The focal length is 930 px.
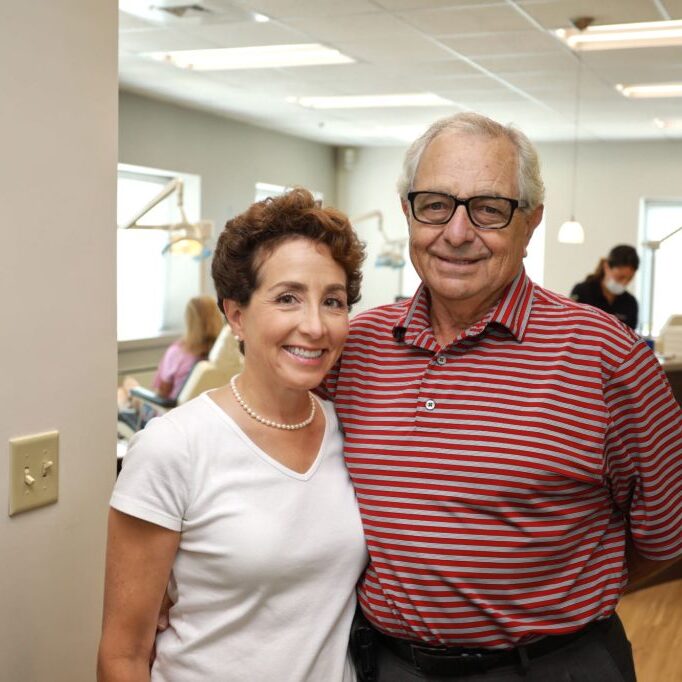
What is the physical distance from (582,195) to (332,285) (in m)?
8.93

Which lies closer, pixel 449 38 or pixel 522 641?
pixel 522 641

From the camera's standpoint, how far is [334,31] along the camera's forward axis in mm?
4902

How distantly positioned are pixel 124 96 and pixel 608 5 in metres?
4.05

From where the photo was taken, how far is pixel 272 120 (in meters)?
8.50

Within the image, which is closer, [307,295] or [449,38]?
[307,295]

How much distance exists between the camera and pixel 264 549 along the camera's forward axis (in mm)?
1338

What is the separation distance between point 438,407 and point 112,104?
746mm

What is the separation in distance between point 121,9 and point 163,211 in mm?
3791

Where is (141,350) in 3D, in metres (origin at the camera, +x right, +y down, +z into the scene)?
(-1.59, 0.08, 7.41)

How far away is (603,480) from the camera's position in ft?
4.71

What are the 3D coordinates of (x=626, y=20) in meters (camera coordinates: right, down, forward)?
(1.40, -1.58, 4.56)

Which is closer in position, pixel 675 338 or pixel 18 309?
pixel 18 309

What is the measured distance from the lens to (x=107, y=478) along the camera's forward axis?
1.62 m

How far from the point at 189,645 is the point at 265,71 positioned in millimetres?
5182

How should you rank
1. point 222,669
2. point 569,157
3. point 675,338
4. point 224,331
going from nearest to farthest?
1. point 222,669
2. point 224,331
3. point 675,338
4. point 569,157

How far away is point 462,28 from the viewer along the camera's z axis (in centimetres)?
476

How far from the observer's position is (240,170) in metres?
8.70

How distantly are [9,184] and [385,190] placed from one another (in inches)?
380

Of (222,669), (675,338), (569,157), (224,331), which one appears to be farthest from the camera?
(569,157)

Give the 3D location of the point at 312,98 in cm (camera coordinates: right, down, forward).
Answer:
(-23, -192, 734)

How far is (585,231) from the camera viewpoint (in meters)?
9.82

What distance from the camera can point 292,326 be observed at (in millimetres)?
1385
